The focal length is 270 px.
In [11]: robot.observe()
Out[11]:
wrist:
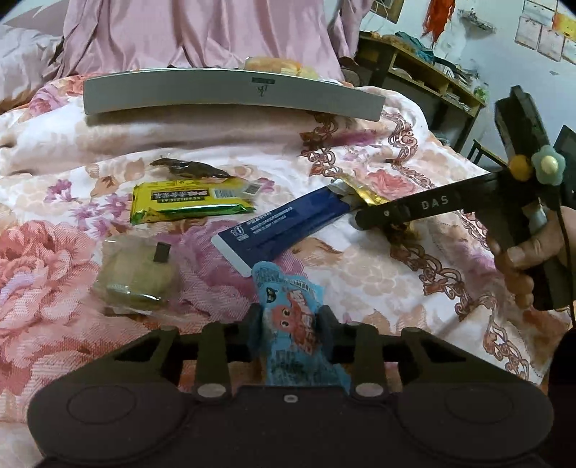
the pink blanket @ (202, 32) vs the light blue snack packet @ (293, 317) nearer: The light blue snack packet
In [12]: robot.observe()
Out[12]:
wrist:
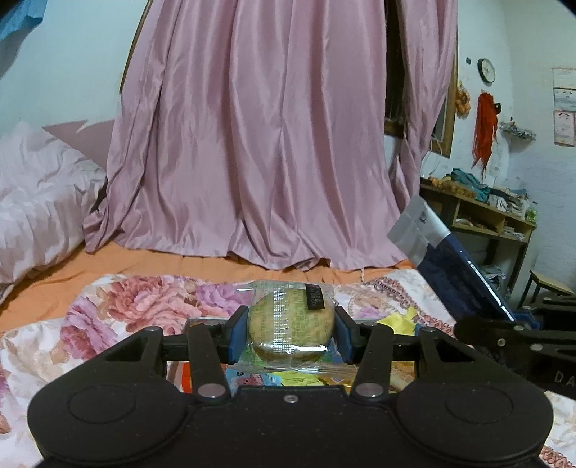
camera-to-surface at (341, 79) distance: 88.3cm
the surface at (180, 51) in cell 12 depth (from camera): 68.8cm
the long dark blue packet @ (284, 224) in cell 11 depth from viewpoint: 22.7cm
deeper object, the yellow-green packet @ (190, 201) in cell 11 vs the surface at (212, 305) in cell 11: The yellow-green packet @ (190, 201) in cell 11
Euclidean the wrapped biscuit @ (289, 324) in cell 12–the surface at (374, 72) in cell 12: 123.8cm
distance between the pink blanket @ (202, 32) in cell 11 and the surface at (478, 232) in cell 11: 93.2cm
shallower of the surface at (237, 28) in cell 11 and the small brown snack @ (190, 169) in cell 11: The small brown snack @ (190, 169) in cell 11
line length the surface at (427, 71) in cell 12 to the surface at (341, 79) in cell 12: 57.3cm
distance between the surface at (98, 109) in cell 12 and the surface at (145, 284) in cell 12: 99.7cm
